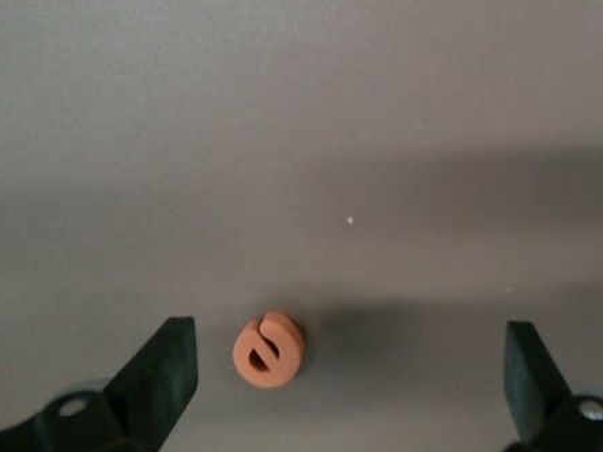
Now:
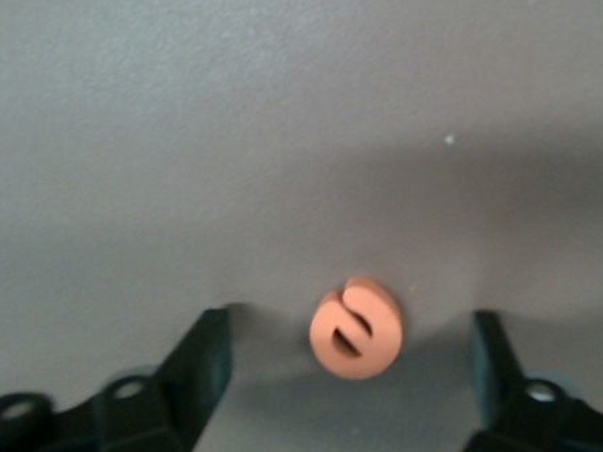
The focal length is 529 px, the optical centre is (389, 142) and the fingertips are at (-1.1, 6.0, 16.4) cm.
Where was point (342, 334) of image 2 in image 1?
[257, 354]
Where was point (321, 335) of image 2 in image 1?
[241, 354]
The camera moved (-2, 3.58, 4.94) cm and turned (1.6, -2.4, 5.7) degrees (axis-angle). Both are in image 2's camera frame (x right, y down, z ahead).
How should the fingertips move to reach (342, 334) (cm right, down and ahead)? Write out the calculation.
Same point in image 1: (257, 354)
Lens distortion: small
With the camera's turn undone = (257, 354) rotated by (-1.6, 2.4, -5.7) degrees = (301, 380)
Parallax in y = 380 - 334 = 46 px
Pixels from centre = 380 - 142 = 238 px
Depth = (focal length * move down - pixels from centre * move ahead) / parallax = (529 * 3.58 - 238 * 4.94) / 46 = (1893.82 - 1175.72) / 46 = 718.1 / 46 = 15.6 cm
Right of the camera = (x - centre x) * depth / focal length = (342 - 389) * 15.6 / 529 = -1.4 cm
Down from the camera = (y - centre y) * depth / focal length = (334 - 142) * 15.6 / 529 = 5.7 cm
Offset = (right, down, depth) - fingertips = (-1.4, 5.7, 15.6) - (-1.1, 6.0, 16.4) = (-0.3, -0.3, -0.8) cm
Would the fingertips close on that exact spot? yes
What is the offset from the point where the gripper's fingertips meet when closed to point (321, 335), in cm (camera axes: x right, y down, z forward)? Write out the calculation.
Same point in image 1: (241, 354)
Lens distortion: small
With the camera's turn undone = (241, 354) rotated by (-1.6, 2.4, -5.7) degrees = (285, 382)
Parallax in y = 382 - 335 = 47 px
Pixels from centre = 382 - 142 = 240 px
Depth = (focal length * move down - pixels from centre * move ahead) / parallax = (529 * 3.58 - 240 * 4.94) / 47 = (1893.82 - 1185.6) / 47 = 708.22 / 47 = 15.1 cm
Right of the camera = (x - centre x) * depth / focal length = (321 - 389) * 15.1 / 529 = -1.9 cm
Down from the camera = (y - centre y) * depth / focal length = (335 - 142) * 15.1 / 529 = 5.5 cm
Offset = (right, down, depth) - fingertips = (-1.9, 5.5, 15.1) - (-1.1, 6.0, 16.4) = (-0.8, -0.5, -1.3) cm
Would the fingertips close on that exact spot? yes
